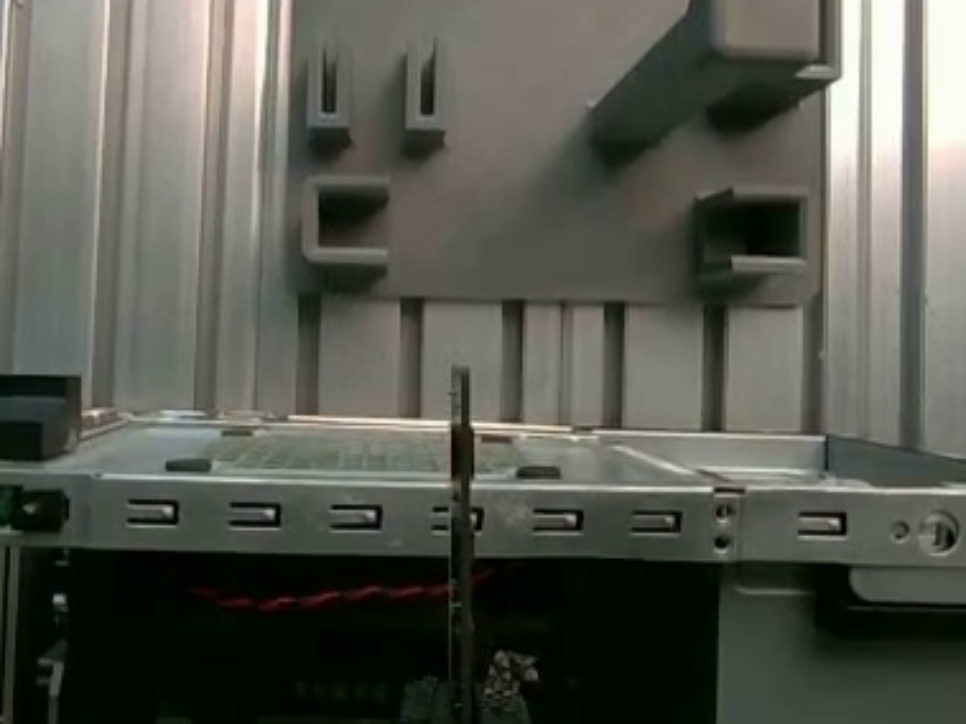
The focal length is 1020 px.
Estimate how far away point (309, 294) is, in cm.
38.7
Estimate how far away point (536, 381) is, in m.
0.39
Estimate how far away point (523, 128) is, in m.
0.39
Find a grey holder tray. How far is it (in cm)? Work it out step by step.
Pixel: (567, 14)
Endpoints: (294, 14), (837, 22)
Span in pixels = √((837 − 294)² + (22 − 14)²) = 543 px
Physical span ≈ 19.8 cm
Depth = focal length × physical span / span in pixels = 1020 × 19.8 / 543 = 37.2 cm
